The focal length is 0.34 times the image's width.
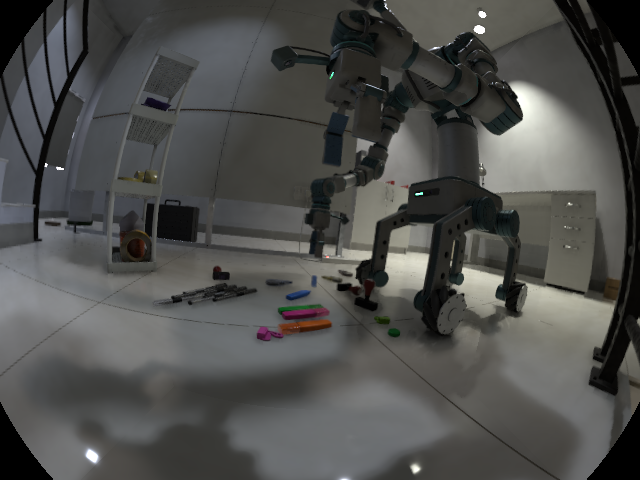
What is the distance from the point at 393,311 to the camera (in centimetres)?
55.4

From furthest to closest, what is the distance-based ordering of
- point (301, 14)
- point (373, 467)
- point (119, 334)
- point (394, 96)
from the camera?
point (301, 14)
point (394, 96)
point (119, 334)
point (373, 467)

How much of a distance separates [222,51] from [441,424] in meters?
2.028

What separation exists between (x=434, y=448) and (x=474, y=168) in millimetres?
740

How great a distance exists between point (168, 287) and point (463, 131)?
40.59 inches

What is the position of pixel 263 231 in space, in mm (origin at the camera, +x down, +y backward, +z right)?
(-97, -2401, -643)

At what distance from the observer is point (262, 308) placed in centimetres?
48.2

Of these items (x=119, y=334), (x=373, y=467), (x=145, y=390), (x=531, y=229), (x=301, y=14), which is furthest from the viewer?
(x=531, y=229)

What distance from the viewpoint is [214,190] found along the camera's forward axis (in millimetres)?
1172

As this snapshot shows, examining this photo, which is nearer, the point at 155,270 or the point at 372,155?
the point at 155,270

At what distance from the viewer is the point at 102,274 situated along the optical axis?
1.348 feet

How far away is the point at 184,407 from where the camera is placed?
0.151m

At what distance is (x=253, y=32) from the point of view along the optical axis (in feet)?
3.535

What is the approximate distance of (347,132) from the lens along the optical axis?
1.352 metres

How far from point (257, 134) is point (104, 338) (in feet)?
4.264

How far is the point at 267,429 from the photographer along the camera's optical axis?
0.155 m

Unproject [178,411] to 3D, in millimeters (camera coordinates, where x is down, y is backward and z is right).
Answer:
(182, -142, -150)

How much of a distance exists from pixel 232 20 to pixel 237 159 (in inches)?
53.07

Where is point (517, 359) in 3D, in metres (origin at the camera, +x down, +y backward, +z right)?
(0.240, -0.254, 0.396)

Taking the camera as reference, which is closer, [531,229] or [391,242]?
[531,229]

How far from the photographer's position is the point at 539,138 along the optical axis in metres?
1.276

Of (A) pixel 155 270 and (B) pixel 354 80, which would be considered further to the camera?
(A) pixel 155 270

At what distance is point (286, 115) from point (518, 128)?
2.611 metres
